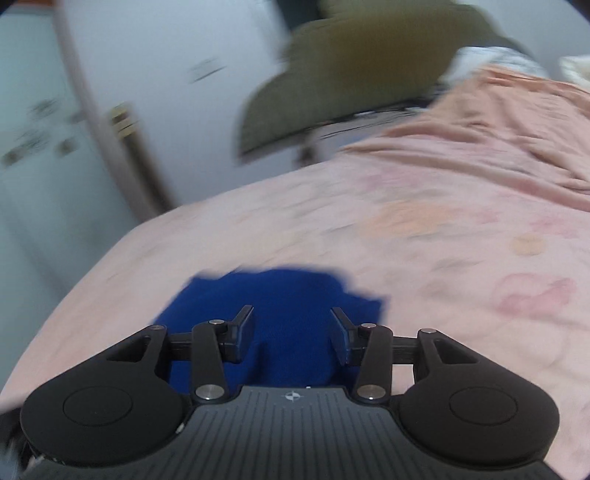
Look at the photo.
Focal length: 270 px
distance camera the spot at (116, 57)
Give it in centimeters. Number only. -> 106.5
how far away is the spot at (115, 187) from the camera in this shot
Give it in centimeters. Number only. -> 137.2
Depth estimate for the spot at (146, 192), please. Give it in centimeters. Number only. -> 123.7
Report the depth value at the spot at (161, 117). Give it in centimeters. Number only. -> 128.6
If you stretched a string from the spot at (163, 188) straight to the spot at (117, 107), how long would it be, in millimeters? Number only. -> 503
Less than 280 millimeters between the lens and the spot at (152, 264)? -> no
